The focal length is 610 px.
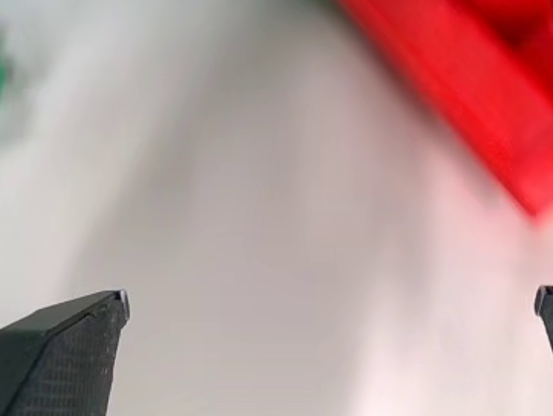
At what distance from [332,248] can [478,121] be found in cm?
6.4

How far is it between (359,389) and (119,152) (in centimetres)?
10.9

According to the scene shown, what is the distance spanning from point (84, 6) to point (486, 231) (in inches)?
6.65

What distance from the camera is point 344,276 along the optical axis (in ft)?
0.612

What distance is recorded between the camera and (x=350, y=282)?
0.609 ft

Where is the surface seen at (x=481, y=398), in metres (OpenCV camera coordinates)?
(0.059, 0.055, 0.168)

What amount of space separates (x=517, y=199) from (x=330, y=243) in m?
0.061

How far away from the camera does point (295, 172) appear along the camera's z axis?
20.6 centimetres

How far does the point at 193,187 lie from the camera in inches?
7.88

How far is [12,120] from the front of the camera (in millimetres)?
208

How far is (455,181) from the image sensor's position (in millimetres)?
208

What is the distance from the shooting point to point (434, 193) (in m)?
0.205

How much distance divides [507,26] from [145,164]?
4.84 inches

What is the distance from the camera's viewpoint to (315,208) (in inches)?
7.81

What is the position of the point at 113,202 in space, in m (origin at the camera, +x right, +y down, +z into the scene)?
(-0.051, -0.001, 0.195)

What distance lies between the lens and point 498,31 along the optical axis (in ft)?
0.627

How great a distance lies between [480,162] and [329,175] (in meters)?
0.051

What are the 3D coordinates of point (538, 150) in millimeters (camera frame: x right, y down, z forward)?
(80, -18, 182)
